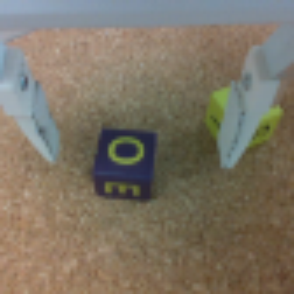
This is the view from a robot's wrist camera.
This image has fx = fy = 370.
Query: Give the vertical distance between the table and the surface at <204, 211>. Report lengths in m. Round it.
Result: 0.00 m
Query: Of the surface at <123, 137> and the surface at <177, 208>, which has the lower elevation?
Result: the surface at <177, 208>
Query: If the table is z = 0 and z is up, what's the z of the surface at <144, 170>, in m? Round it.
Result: 0.03 m
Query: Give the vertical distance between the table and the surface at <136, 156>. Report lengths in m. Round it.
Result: 0.03 m
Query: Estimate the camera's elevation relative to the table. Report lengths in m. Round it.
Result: 0.22 m
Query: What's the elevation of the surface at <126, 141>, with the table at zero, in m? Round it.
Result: 0.03 m
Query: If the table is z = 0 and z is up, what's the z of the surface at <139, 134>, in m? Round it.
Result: 0.03 m
